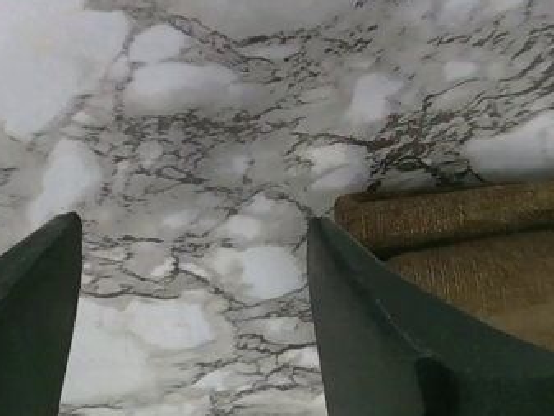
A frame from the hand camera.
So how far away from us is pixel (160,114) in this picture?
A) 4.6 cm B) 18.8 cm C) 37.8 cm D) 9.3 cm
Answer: B)
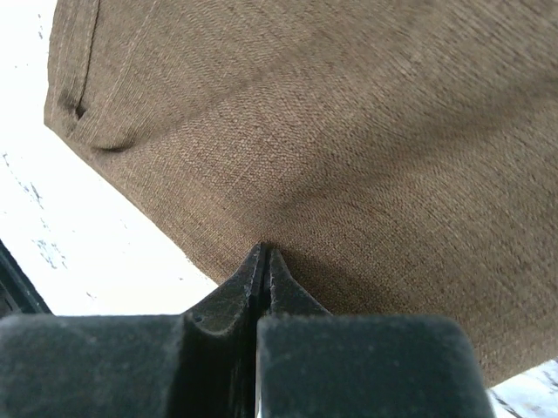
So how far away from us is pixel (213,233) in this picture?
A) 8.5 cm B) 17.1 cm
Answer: B)
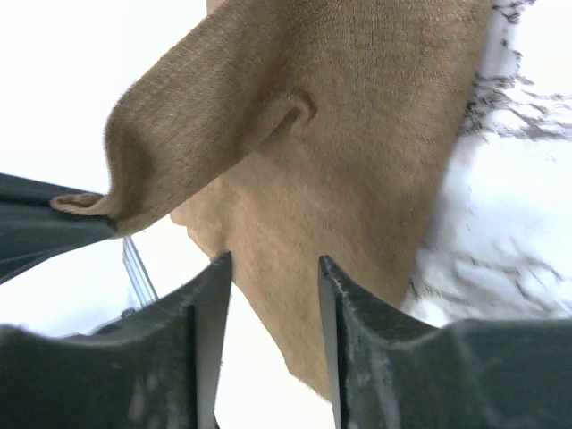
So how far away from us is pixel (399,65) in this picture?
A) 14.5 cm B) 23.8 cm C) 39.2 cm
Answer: A)
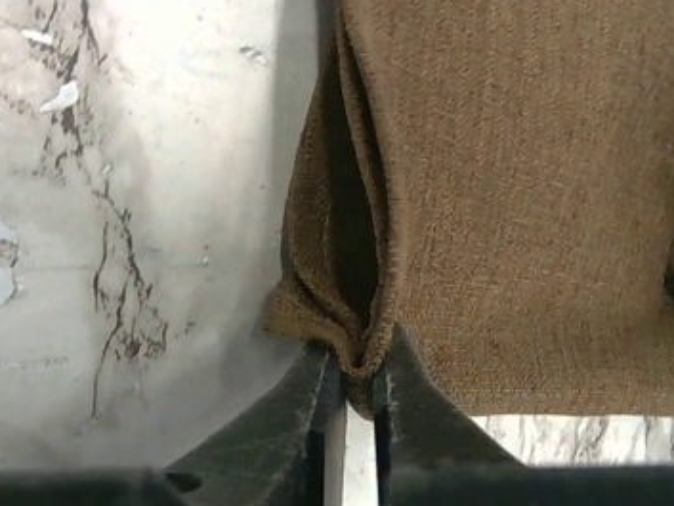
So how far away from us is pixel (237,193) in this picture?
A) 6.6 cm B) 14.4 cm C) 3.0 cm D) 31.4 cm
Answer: B)
